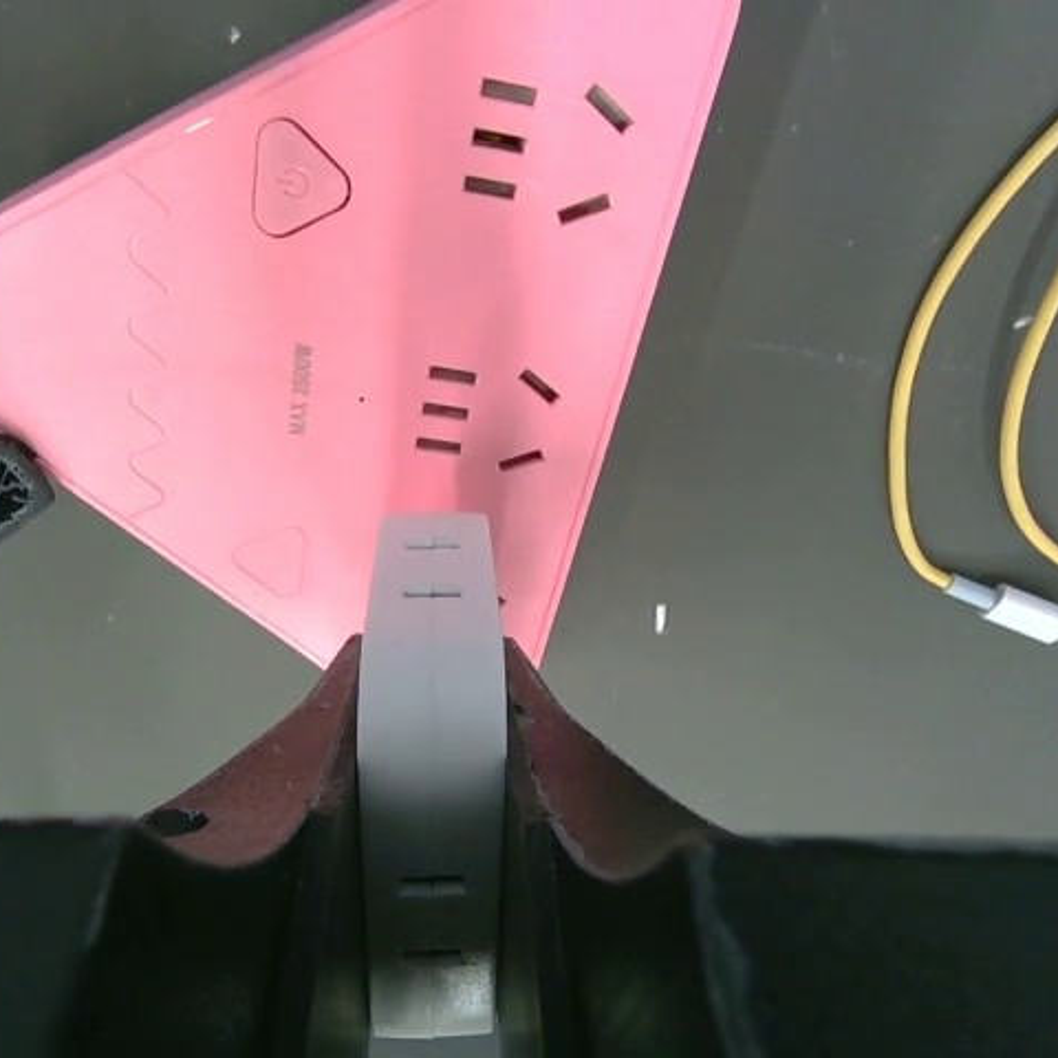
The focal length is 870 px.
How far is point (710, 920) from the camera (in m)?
0.032
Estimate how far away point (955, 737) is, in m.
0.199
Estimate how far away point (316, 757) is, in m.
0.092
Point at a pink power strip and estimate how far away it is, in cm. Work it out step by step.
Location: (340, 296)
Endpoints: (41, 183), (631, 363)
Apparent size = √((631 - 41)² + (363 - 183)²) = 617 px
True size ≈ 9.2 cm
Distance = focal length · true size / apparent size = 870 · 9.2 / 617 = 13.0 cm
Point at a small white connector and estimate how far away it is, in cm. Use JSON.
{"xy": [1006, 607], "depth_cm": 17.5}
